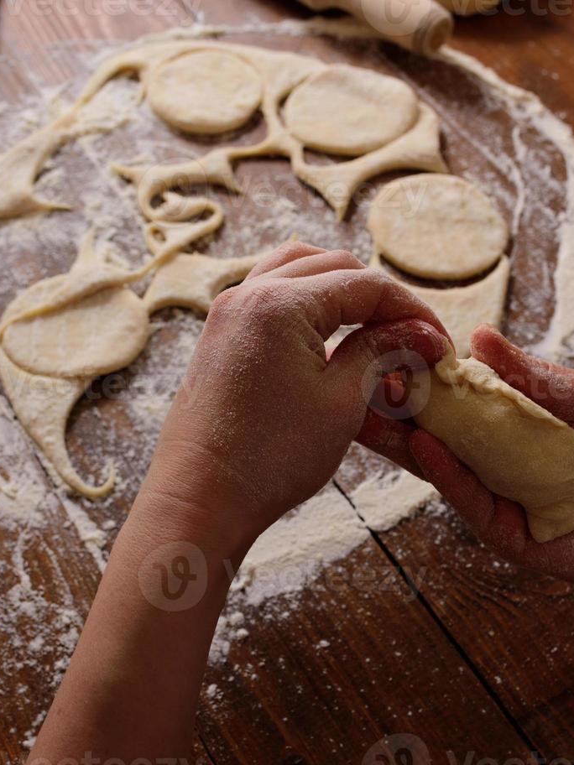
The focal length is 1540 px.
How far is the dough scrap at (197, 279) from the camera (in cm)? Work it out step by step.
Edge pixels: (143, 300), (266, 252)
Actual span ~ 7.7 cm
Span in the image = sqrt((266 - 143)**2 + (300 - 252)**2) = 132 px
Distance from the camera = focal length * actual span / span in the image = 1540 * 7.7 / 132 = 89.8 cm
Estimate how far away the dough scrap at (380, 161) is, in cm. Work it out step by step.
Edge pixels: (301, 180), (439, 121)
Actual span ~ 9.4 cm
Span in the image = sqrt((439 - 301)**2 + (180 - 121)**2) = 150 px
Distance from the camera = focal length * actual span / span in the image = 1540 * 9.4 / 150 = 96.5 cm
